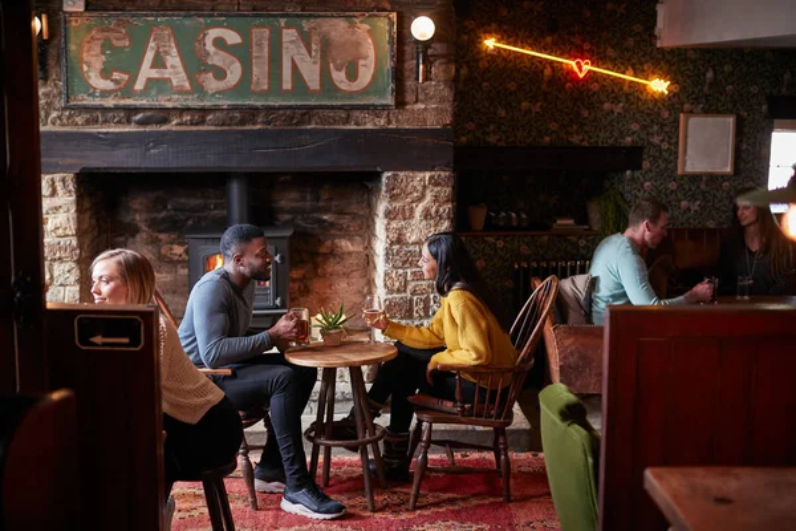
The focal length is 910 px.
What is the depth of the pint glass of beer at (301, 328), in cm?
391.4
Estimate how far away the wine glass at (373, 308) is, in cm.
403.9
